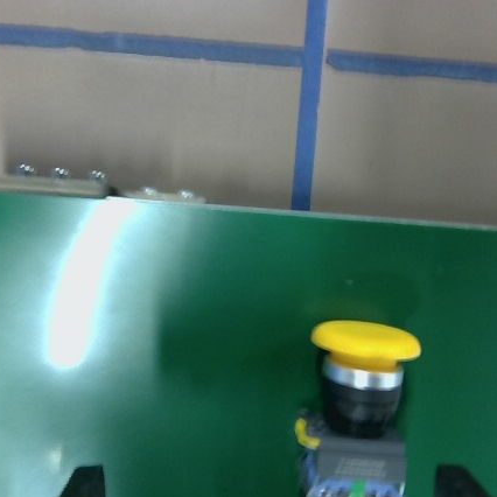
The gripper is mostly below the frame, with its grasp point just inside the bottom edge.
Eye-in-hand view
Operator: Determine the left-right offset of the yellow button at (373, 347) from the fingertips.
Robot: I'd say 4.4cm right.
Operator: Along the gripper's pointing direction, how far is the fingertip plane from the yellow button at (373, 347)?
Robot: Still 5.9cm.
